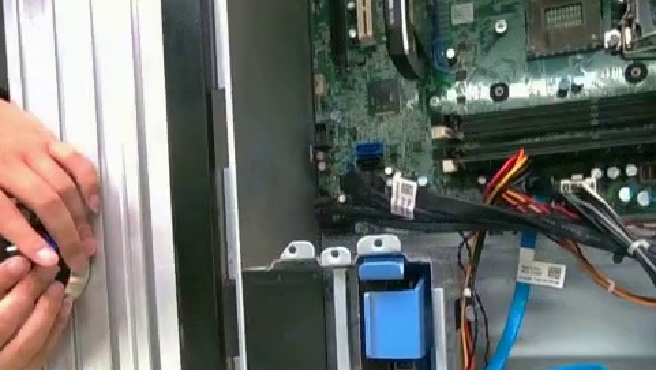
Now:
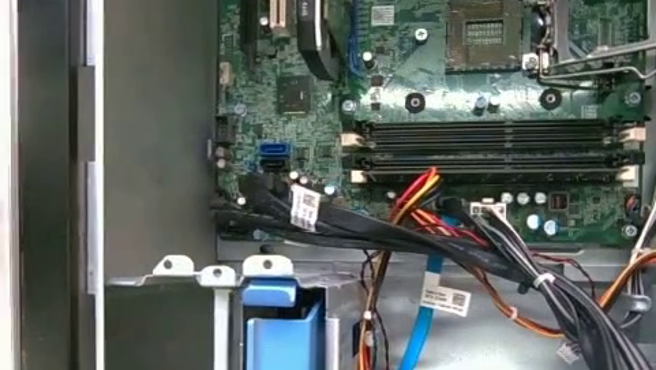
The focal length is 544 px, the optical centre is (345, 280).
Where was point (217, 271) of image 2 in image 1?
[334, 252]
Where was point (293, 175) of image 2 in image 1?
[388, 170]
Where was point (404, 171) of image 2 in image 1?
[492, 157]
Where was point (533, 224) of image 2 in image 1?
[626, 197]
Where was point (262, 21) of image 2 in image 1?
[350, 33]
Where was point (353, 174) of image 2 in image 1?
[445, 164]
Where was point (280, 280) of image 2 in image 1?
[390, 256]
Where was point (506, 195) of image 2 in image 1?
[596, 171]
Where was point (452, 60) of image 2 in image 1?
[532, 47]
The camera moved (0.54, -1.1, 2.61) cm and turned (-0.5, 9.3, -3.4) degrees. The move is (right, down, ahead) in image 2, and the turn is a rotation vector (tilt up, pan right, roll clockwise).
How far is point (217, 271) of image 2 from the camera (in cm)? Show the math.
Match in image 1: (334, 252)
Lens distortion: small
Without the rotation = (334, 252) rotated by (0.5, -9.3, 3.4) degrees = (246, 243)
Shift in x = 246 - 217 = 29 px
Pixels from centre = 246 - 345 = -99 px
Depth = (focal length * move right - pixels from centre * move ahead) / shift = (544 * 0.54 - (-99) * 2.61) / 29 = (293.76 - (-258.39)) / 29 = 552.15 / 29 = 19.0 cm
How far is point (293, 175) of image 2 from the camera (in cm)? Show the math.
Match in image 1: (388, 170)
Lens distortion: small
Without the rotation = (388, 170) rotated by (0.5, -9.3, 3.4) degrees = (306, 165)
Shift in x = 306 - 293 = 13 px
Pixels from centre = 306 - 345 = -39 px
Depth = (focal length * move right - pixels from centre * move ahead) / shift = (544 * 0.54 - (-39) * 2.61) / 13 = (293.76 - (-101.79)) / 13 = 395.55 / 13 = 30.4 cm
